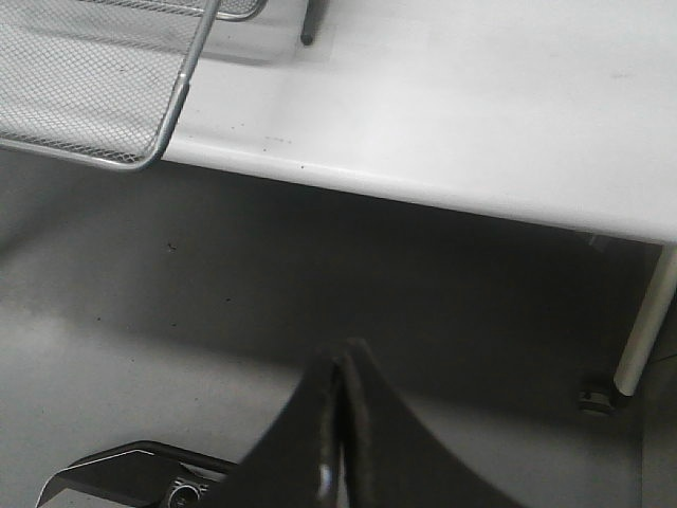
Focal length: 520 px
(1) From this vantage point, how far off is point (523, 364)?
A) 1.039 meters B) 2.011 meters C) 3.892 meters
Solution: A
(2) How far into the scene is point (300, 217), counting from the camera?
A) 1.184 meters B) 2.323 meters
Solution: A
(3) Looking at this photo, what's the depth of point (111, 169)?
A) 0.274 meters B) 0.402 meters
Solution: A
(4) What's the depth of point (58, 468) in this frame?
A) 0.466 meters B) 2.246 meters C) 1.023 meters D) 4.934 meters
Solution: C
